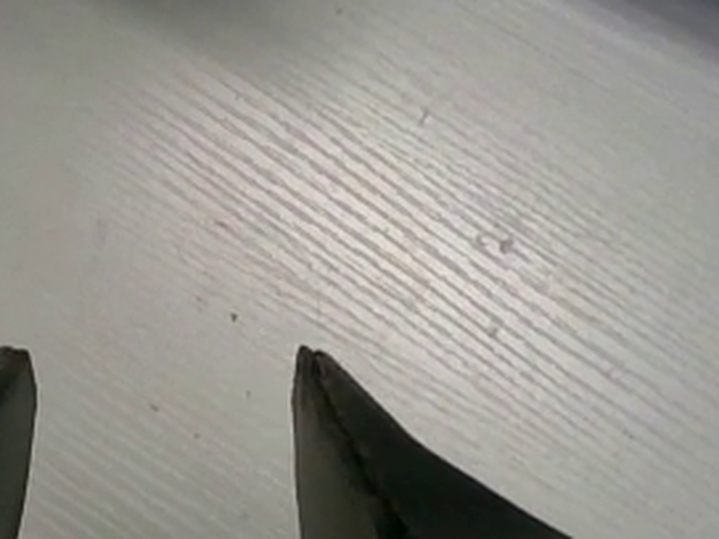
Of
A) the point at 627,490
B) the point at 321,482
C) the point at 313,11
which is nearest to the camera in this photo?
the point at 321,482

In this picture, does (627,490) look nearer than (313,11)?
Yes

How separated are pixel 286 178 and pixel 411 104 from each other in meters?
0.039

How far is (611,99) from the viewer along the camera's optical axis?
11.23 inches

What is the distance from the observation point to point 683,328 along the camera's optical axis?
0.903 ft

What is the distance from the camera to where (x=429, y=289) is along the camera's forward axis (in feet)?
0.910

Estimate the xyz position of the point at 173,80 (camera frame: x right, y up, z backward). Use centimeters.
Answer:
(-5.3, 5.3, -28.8)

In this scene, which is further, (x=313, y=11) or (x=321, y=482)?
(x=313, y=11)

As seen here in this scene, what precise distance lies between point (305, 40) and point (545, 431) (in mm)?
123

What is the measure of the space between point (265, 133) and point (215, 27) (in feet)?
0.114

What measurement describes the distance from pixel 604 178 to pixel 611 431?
0.214 feet

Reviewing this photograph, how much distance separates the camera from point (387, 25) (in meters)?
0.290

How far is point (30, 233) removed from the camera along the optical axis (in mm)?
281

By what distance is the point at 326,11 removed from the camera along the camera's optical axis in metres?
0.290

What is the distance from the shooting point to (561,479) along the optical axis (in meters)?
0.269

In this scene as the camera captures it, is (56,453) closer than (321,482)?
No

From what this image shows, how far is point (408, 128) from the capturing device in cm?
28.5

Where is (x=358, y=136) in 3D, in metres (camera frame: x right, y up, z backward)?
(-0.001, 0.036, -0.284)

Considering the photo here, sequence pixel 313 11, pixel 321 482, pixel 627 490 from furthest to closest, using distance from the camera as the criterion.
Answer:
pixel 313 11, pixel 627 490, pixel 321 482

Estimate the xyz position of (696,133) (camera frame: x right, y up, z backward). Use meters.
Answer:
(0.086, 0.036, -0.284)

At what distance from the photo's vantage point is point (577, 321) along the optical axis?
10.85 inches

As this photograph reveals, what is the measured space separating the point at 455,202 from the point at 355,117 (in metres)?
0.036

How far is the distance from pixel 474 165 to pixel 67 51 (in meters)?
0.119
